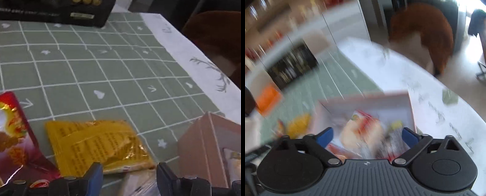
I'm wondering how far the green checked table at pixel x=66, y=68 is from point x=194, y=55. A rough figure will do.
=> 0.34 meters.
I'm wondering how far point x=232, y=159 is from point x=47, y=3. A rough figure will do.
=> 0.39 meters.
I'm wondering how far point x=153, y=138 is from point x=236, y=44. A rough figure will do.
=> 0.82 meters.
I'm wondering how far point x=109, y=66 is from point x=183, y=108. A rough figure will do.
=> 0.14 meters.
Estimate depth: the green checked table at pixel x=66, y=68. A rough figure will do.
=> 0.32 meters.
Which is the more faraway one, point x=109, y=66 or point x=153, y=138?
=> Point x=109, y=66.
